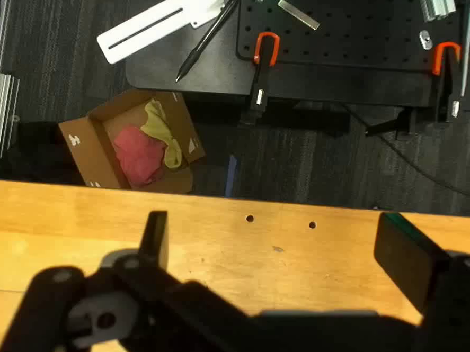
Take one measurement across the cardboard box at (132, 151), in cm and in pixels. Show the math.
Actual size ≈ 39.1 cm
Edge pixels: (80, 173), (193, 126)
Apparent size = √((193 − 80)² + (173 − 126)²) = 122 px
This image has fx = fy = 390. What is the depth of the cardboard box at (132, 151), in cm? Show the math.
Distance from the camera = focal length × actual size ÷ apparent size = 390 × 39.1 ÷ 122 = 125.0 cm
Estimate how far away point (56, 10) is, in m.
1.461
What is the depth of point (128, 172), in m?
1.396
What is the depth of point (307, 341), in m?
0.084
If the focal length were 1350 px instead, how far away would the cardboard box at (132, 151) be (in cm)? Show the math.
Distance from the camera = focal length × actual size ÷ apparent size = 1350 × 39.1 ÷ 122 = 432.7 cm
